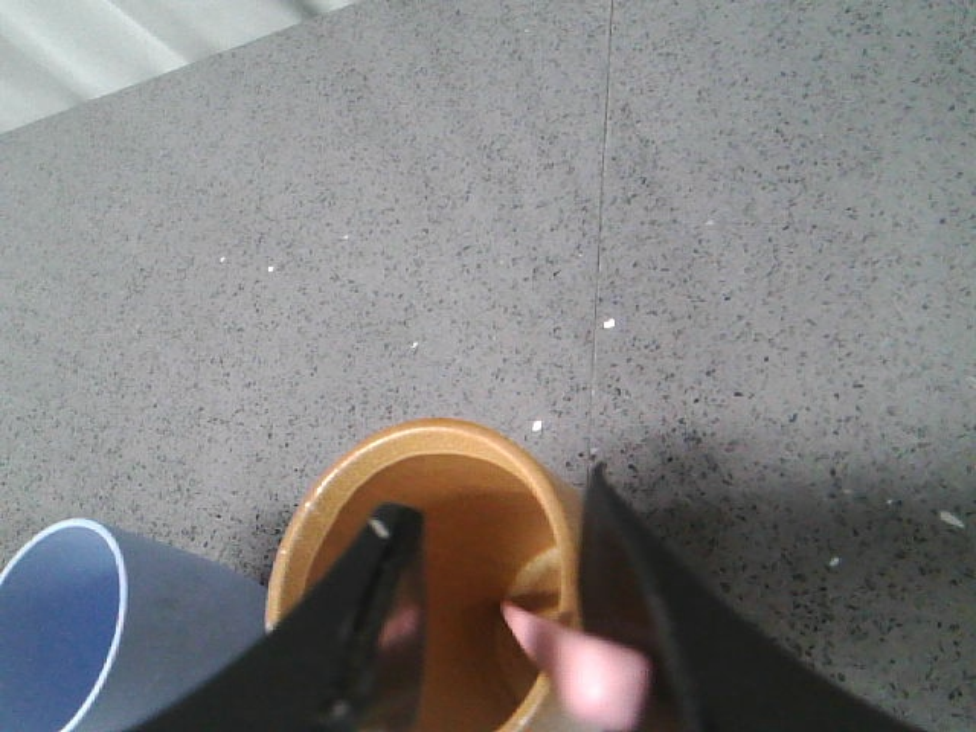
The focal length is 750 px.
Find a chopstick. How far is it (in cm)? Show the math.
Position in the image: (572, 656)
Opposite edges: (558, 701), (583, 632)
Apparent size = √((583 − 558)² + (701 − 632)²) = 73 px
True size ≈ 1.0 cm
Depth = focal length × true size / apparent size = 750 × 1.0 / 73 = 10.3 cm
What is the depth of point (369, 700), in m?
0.08
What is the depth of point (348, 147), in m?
0.47
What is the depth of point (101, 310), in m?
0.52
